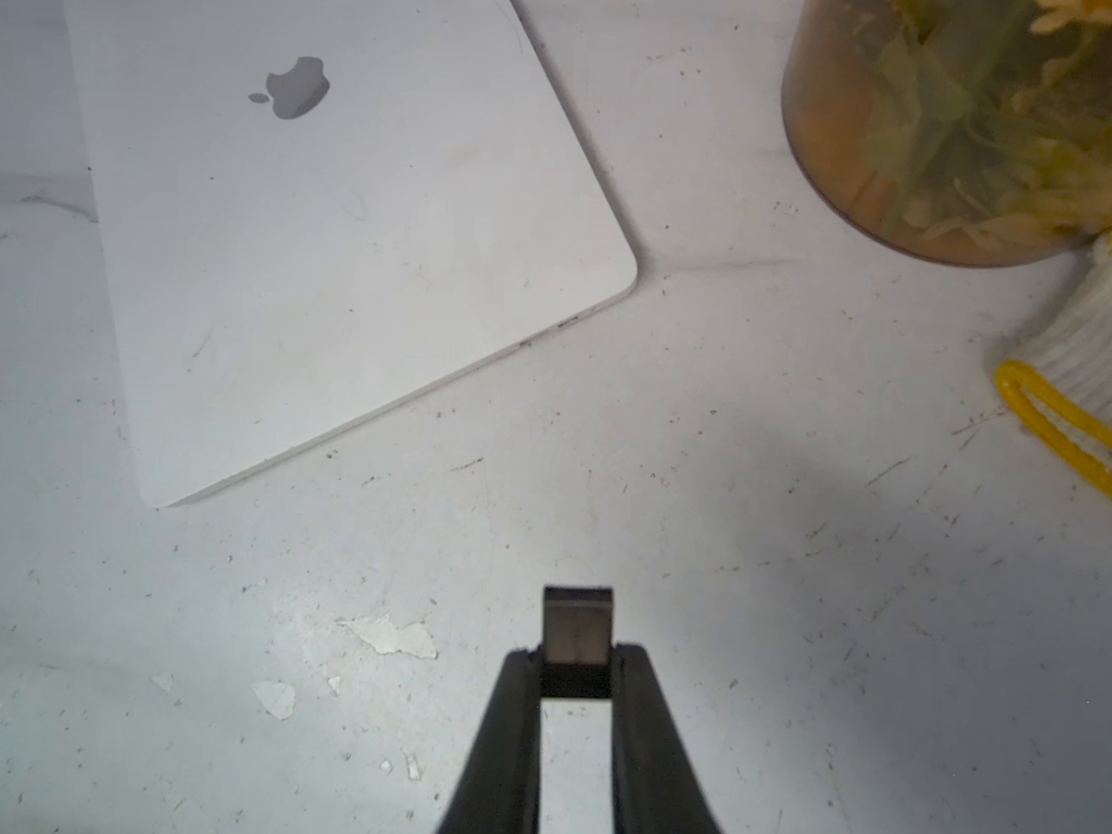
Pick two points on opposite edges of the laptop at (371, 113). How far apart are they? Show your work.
Physical size ≈ 21.4 cm
Endpoints: (101, 239), (529, 40)
Apparent size = √((529 − 101)² + (239 − 40)²) = 472 px
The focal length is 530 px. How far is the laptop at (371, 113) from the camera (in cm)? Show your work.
Depth = focal length × physical size / apparent size = 530 × 21.4 / 472 = 24.0 cm
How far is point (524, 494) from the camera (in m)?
0.203
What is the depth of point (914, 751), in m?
0.171
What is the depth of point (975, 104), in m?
0.148
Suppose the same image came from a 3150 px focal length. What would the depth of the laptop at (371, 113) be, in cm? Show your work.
Depth = focal length × physical size / apparent size = 3150 × 21.4 / 472 = 142.8 cm
